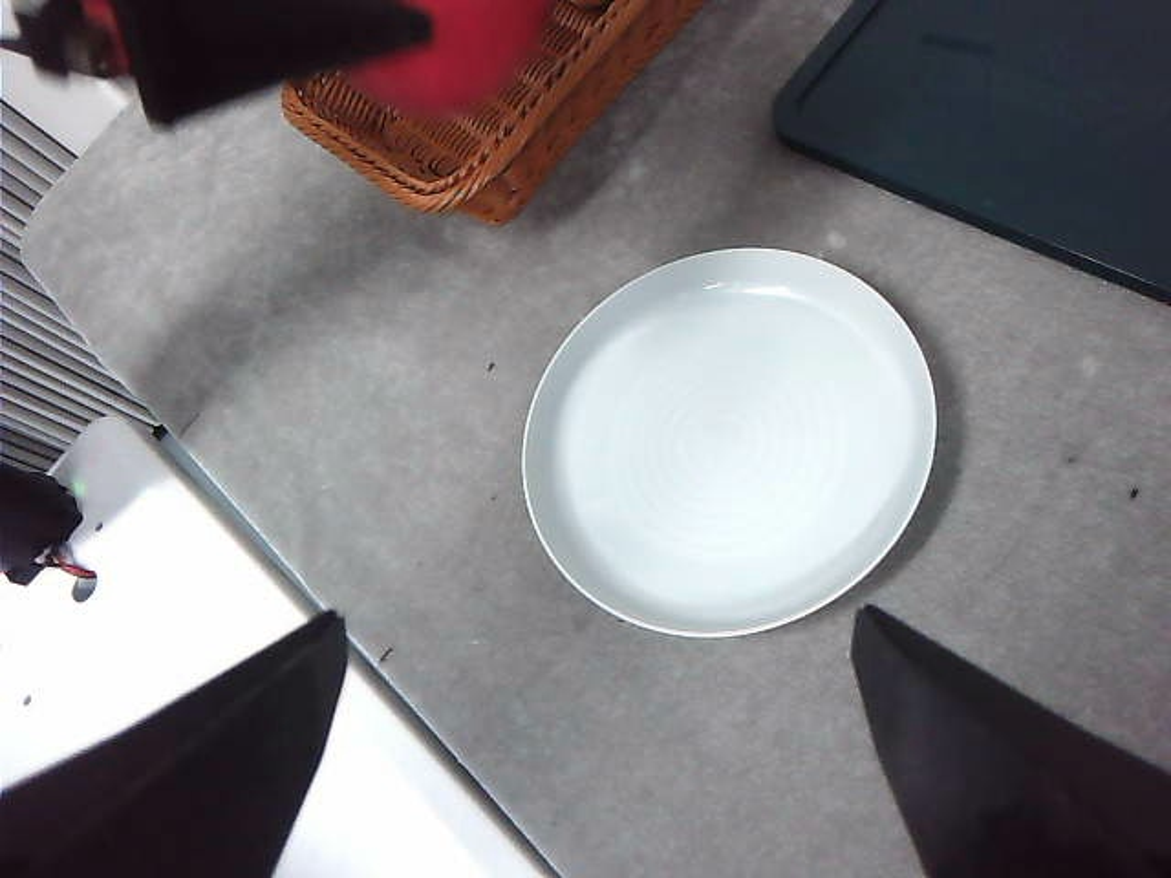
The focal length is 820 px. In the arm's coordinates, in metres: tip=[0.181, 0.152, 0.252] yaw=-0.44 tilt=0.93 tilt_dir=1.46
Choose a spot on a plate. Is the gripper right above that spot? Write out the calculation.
Plate: at (732, 439)
Going straight down, the gripper lands at: (840, 785)
Gap right in the picture ≈ -0.027 m
Gap up in the picture ≈ 0.144 m
Picture right, in the arm's axes = (cos(yaw), sin(yaw)) = (cos(-0.44), sin(-0.44)) = (0.905, -0.426)
Picture up, in the arm's axes = (-sin(yaw), cos(yaw)) = (0.426, 0.905)
Move = gap right * picture right + gap up * picture up = -0.027 * (0.905, -0.426) + 0.144 * (0.426, 0.905) = (0.037, 0.142) m
Goal = tip + move = (0.181, 0.152) + (0.037, 0.142) = (0.218, 0.294) m
Distance to move = sqrt(0.037^2 + 0.142^2) = 0.147 m
Lined up (within 0.02 m)? 0.147 >= 0.02, so no
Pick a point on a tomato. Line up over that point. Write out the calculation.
Tomato: at (458, 44)
Going straight down, the gripper lands at: (840, 785)
Gap right in the picture ≈ -0.063 m
Gap up in the picture ≈ 0.202 m
Picture right, in the arm's axes = (cos(yaw), sin(yaw)) = (cos(-0.44), sin(-0.44)) = (0.905, -0.426)
Picture up, in the arm's axes = (-sin(yaw), cos(yaw)) = (0.426, 0.905)
Move = gap right * picture right + gap up * picture up = -0.063 * (0.905, -0.426) + 0.202 * (0.426, 0.905) = (0.029, 0.210) m
Goal = tip + move = (0.181, 0.152) + (0.029, 0.210) = (0.210, 0.362) m
Distance to move = sqrt(0.029^2 + 0.210^2) = 0.212 m
Lined up to begin with (within 0.02 m)? 0.212 >= 0.02, so no
